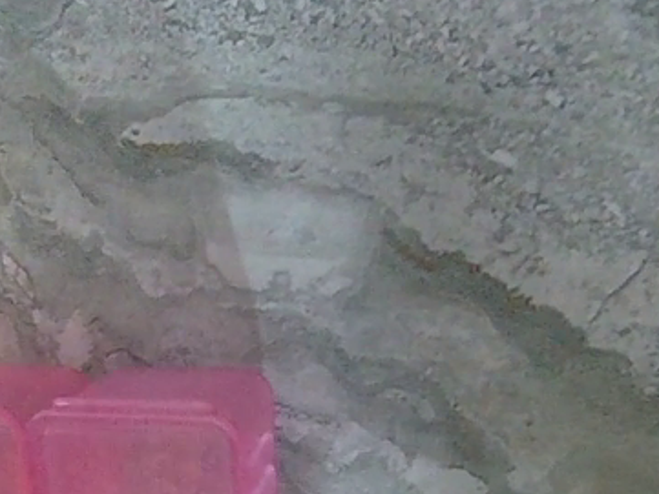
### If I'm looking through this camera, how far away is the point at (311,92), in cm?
Approximately 9.7 centimeters.

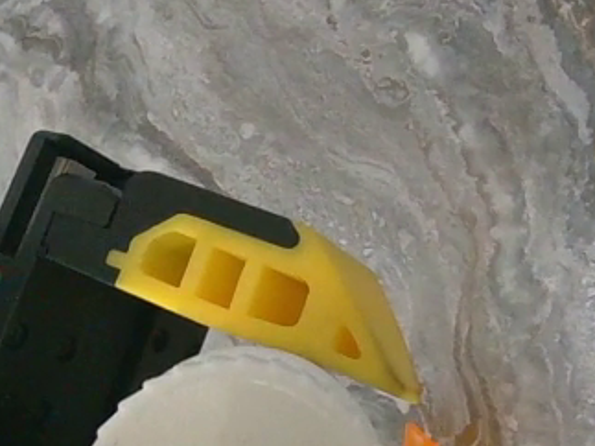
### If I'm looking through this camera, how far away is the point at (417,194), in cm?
Approximately 38.4 centimeters.

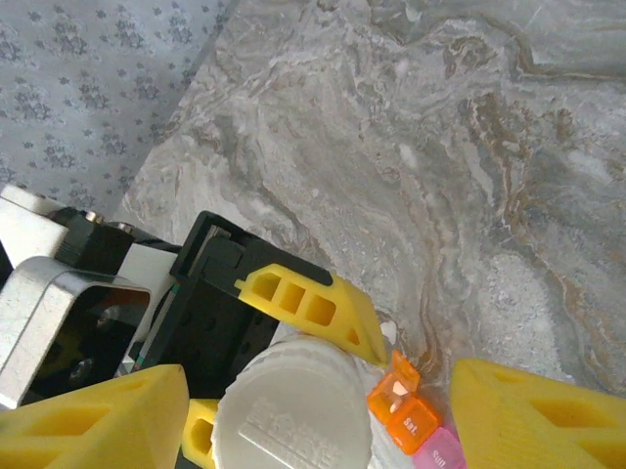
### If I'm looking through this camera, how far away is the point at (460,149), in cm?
Approximately 37.0 centimeters.

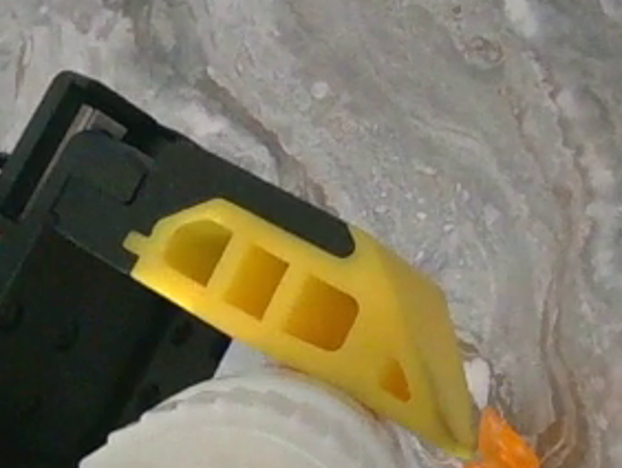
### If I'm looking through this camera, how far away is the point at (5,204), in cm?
Approximately 16.7 centimeters.

